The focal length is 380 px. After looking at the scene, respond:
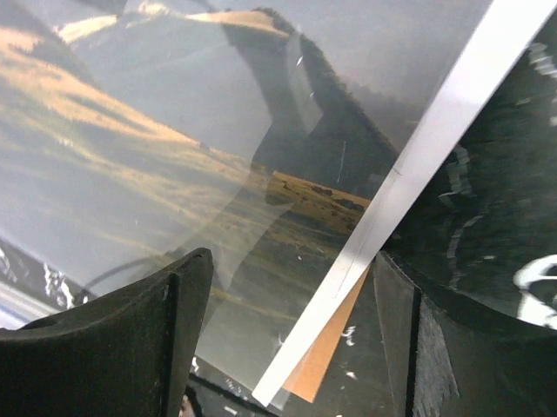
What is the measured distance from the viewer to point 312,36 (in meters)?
0.112

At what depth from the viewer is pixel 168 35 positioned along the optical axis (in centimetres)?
13.8

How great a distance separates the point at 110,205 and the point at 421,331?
19.1 centimetres

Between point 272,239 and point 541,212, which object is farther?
point 272,239

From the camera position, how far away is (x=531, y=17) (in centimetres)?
8.2

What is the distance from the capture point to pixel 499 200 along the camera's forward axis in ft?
0.369

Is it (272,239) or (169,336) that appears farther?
(272,239)

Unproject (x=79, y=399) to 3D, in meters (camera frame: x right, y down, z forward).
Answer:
(-0.033, 0.032, 0.066)

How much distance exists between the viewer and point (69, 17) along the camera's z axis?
0.157 metres

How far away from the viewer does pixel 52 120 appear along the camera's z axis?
0.666ft

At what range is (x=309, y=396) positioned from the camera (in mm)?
242

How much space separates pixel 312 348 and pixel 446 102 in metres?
0.155

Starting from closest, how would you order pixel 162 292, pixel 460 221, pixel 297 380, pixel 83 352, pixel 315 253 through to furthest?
pixel 83 352 → pixel 162 292 → pixel 460 221 → pixel 315 253 → pixel 297 380

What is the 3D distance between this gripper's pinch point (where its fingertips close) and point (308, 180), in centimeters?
3.1

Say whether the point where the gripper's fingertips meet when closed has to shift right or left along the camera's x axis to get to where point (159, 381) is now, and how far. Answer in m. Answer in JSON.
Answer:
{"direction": "left", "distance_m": 0.035}

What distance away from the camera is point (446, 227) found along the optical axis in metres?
0.127

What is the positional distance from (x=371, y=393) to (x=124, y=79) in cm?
20.1

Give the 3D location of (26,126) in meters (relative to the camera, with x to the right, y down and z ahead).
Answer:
(-0.138, -0.045, 0.218)

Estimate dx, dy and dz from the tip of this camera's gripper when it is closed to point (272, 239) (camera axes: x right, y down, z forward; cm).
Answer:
(-0.7, -0.5, 2.2)

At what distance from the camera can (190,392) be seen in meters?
0.347

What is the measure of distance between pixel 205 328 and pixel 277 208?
131 millimetres

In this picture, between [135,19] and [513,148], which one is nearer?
[513,148]

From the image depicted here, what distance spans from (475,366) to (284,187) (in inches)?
4.06

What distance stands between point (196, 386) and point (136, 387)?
0.274 meters

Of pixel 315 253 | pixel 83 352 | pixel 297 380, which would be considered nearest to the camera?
pixel 83 352

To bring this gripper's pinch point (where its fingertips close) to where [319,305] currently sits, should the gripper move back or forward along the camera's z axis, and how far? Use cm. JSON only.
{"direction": "forward", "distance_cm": 3.0}

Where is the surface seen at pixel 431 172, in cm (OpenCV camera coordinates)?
(4.9, -1.1, 11.6)
